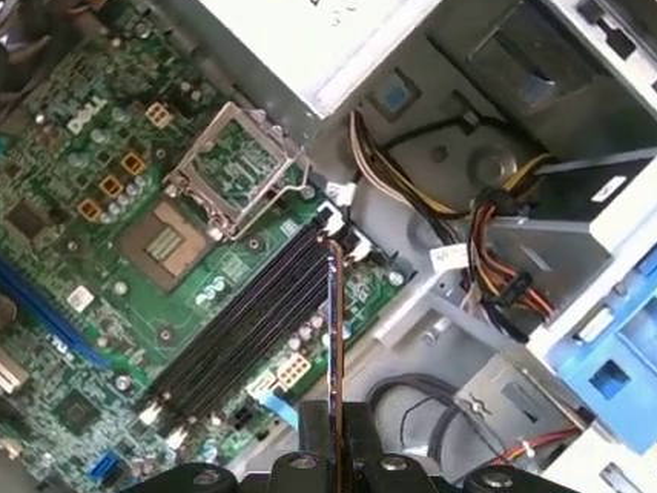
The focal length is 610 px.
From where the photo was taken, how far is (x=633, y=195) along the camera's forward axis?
21.8 cm

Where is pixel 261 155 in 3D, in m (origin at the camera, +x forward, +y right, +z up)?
(0.352, -0.039, 0.052)

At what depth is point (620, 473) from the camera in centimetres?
22.3

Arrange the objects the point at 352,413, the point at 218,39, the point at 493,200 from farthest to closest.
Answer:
1. the point at 493,200
2. the point at 218,39
3. the point at 352,413

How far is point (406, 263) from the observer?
369 mm

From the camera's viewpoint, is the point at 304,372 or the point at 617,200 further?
the point at 304,372

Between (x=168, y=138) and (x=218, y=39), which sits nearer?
(x=218, y=39)

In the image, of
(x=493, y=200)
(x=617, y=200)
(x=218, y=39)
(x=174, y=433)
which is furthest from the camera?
(x=174, y=433)

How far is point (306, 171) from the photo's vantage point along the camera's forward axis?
1.078 feet

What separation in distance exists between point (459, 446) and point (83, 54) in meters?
0.33

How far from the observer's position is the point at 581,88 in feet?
0.71

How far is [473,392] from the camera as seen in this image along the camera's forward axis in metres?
0.32

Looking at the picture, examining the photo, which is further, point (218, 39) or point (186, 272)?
point (186, 272)

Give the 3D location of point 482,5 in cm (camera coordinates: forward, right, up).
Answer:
(25.9, 6.5, 10.1)

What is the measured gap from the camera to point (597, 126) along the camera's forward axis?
26.6cm

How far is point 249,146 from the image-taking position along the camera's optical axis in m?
0.35

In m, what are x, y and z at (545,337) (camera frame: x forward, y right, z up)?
(0.217, 0.076, -0.032)

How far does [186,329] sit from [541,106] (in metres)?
0.23

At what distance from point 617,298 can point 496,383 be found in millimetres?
119

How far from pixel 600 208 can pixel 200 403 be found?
0.789ft

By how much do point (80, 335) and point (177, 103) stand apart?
0.15 meters

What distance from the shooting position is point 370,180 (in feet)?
1.17

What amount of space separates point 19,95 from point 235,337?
17.2cm
